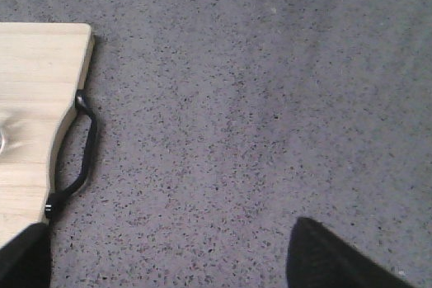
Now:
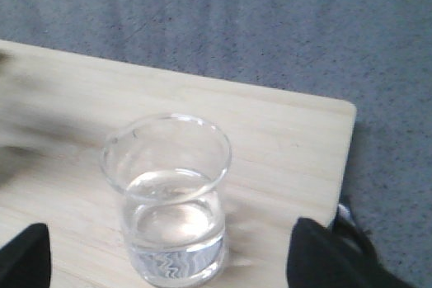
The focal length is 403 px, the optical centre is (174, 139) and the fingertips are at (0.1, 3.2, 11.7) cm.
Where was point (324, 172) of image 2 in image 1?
[67, 78]
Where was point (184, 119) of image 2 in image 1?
out of view
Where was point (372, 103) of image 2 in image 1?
[110, 19]
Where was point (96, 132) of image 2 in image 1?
out of view
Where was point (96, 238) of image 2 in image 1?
out of view
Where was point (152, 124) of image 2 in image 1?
out of view
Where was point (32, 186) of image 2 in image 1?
out of view
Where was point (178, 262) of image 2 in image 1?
out of view
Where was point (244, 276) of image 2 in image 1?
[18, 152]
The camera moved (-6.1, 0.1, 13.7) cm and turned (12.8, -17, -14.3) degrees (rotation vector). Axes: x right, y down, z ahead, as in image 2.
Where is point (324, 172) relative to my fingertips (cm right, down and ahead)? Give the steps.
In image 1: (67, 78)
Lens distortion: small
With the camera's turn undone = (67, 78) rotated by (-12.8, 17, 14.3) degrees = (195, 160)
Parallax in x = 195 - 324 = -129 px
Pixels from centre = 195 - 174 = 21 px
Depth = (focal length · move right - pixels from centre · move ahead) / parallax = (403 · (-6.1) - 21 · 13.7) / (-129) = (-2458.3 - 287.7) / (-129) = -2746 / (-129) = 21.3 cm
Right of the camera = (x - centre x) · depth / focal length = (324 - 174) · 21.3 / 403 = 7.9 cm
Down from the camera = (y - centre y) · depth / focal length = (172 - 139) · 21.3 / 403 = 1.7 cm
Offset = (right, down, depth) - fingertips = (7.9, 1.7, 21.3) - (0.1, 3.2, 11.7) = (7.8, -1.5, 9.6) cm
Between the fingers? no
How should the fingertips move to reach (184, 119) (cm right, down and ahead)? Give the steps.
In image 1: out of view, so can't triangulate
Depth ≈ 16.6 cm
Right of the camera = (x - centre x) · depth / focal length = (184 - 174) · 16.6 / 403 = 0.4 cm
Down from the camera = (y - centre y) · depth / focal length = (119 - 139) · 16.6 / 403 = -0.8 cm
Offset = (right, down, depth) - fingertips = (0.4, -0.8, 16.6) - (0.1, 3.2, 11.7) = (0.3, -4.0, 4.9) cm
Between the fingers? no
